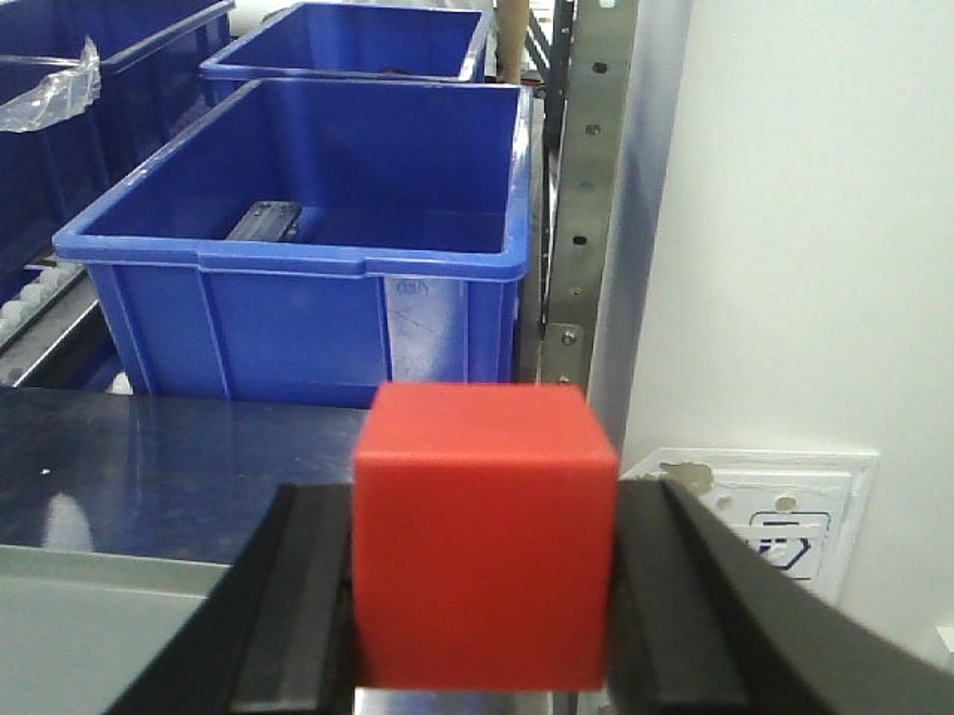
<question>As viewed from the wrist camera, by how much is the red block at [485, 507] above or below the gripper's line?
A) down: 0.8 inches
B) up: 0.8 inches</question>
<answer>B</answer>
